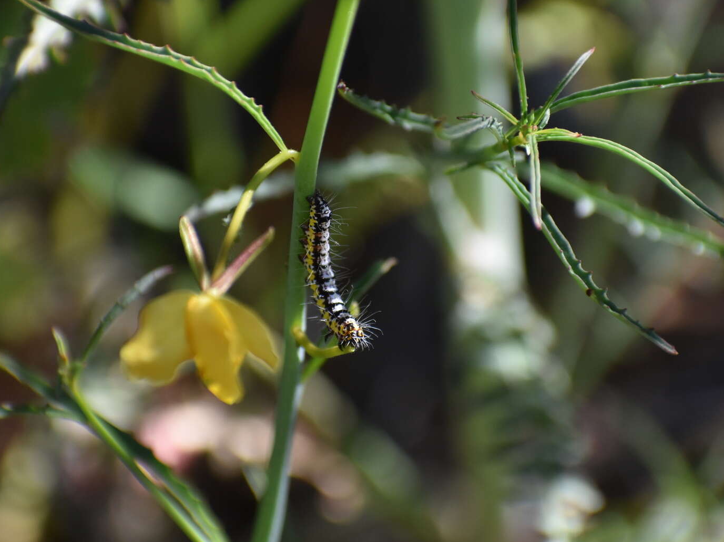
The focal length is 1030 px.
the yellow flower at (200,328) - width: 1.6 centimeters
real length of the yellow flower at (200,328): 2.3 centimeters
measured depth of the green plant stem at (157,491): 12.9 centimeters
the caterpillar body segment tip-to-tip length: 2.1 centimeters
